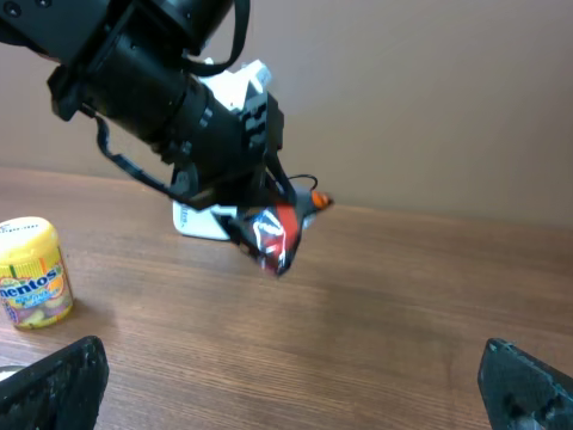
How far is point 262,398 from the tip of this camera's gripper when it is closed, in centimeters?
23.3

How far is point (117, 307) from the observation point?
15.44 inches

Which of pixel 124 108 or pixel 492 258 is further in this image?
pixel 492 258

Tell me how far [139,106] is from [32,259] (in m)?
0.194

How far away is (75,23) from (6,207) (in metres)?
0.525

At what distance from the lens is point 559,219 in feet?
1.908

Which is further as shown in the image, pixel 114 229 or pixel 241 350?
pixel 114 229

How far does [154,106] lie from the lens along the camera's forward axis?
0.236m

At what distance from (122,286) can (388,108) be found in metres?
0.433

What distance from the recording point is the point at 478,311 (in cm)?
40.0

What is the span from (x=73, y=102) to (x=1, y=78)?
2.117 feet

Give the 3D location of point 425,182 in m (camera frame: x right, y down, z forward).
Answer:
(0.220, -0.052, 0.606)

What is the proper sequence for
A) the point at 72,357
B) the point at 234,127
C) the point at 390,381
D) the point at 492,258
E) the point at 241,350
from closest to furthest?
the point at 72,357
the point at 234,127
the point at 390,381
the point at 241,350
the point at 492,258

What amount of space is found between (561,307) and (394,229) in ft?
0.727

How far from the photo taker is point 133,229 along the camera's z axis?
1.783ft

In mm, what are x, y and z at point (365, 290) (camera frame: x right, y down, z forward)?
(88, 84, 428)

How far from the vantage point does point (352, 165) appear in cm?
62.3

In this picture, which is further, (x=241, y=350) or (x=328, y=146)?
(x=328, y=146)

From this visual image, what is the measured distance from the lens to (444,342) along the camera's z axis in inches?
14.09

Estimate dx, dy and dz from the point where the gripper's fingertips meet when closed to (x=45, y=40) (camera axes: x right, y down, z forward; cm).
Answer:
(-12.0, -12.1, 9.6)

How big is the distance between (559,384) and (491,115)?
0.562 metres

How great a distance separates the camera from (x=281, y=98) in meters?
0.605

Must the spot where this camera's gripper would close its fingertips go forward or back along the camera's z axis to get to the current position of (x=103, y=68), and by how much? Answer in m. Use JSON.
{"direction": "forward", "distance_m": 0.118}

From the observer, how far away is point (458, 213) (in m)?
0.614

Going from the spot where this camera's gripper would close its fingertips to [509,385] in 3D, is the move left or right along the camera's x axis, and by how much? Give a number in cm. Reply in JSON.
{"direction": "right", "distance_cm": 4.6}

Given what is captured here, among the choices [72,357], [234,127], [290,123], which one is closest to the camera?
[72,357]

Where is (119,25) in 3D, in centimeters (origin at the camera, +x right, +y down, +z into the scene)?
(-9.1, -10.3, 21.1)
